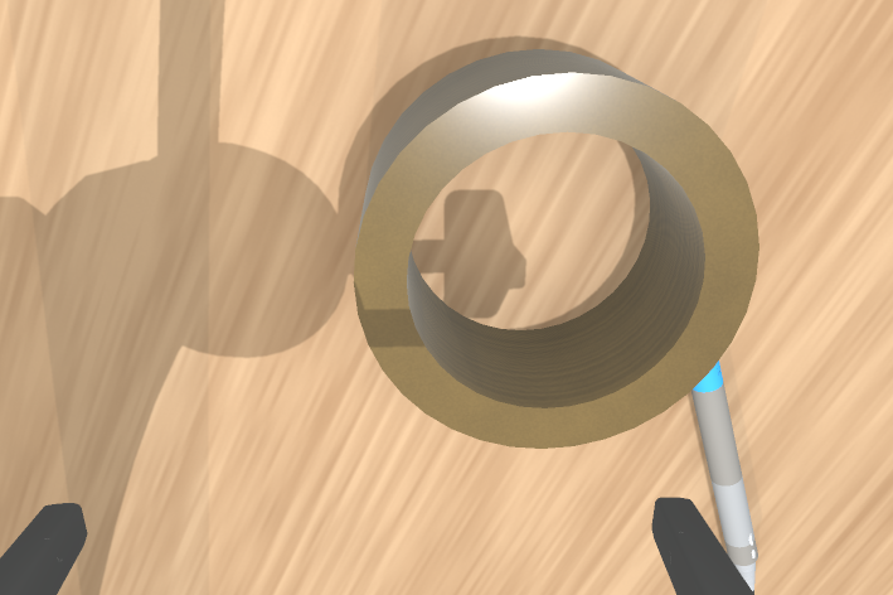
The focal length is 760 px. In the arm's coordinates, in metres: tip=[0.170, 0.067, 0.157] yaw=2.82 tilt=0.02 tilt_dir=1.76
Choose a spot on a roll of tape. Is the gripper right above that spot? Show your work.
Roll of tape: at (593, 349)
Where the gripper would land: (379, 353)
Offset right in the picture ≈ 0.063 m
Offset up in the picture ≈ -0.013 m
Picture right, in the arm's axes = (cos(yaw), sin(yaw)) = (cos(2.82), sin(2.82)) = (-0.949, 0.316)
Picture up, in the arm's axes = (-sin(yaw), cos(yaw)) = (-0.316, -0.949)
Move = offset right * picture right + offset up * picture up = 0.063 * (-0.949, 0.316) + (-0.013) * (-0.316, -0.949) = (-0.056, 0.032) m
Goal = tip + move = (0.170, 0.067) + (-0.056, 0.032) = (0.114, 0.099) m
Length of the move = sqrt((-0.056)^2 + 0.032^2) = 0.064 m
Lined up (within 0.02 m)? 0.064 >= 0.02, so no
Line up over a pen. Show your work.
Pen: at (726, 472)
Where the gripper would land: (379, 353)
Offset right in the picture ≈ 0.118 m
Offset up in the picture ≈ -0.069 m
Picture right, in the arm's axes = (cos(yaw), sin(yaw)) = (cos(2.82), sin(2.82)) = (-0.949, 0.316)
Picture up, in the arm's axes = (-sin(yaw), cos(yaw)) = (-0.316, -0.949)
Move = offset right * picture right + offset up * picture up = 0.118 * (-0.949, 0.316) + (-0.069) * (-0.316, -0.949) = (-0.090, 0.103) m
Goal = tip + move = (0.170, 0.067) + (-0.090, 0.103) = (0.080, 0.170) m
Length of the move = sqrt((-0.090)^2 + 0.103^2) = 0.137 m
Lined up before the move (within 0.02 m)? 0.137 >= 0.02, so no
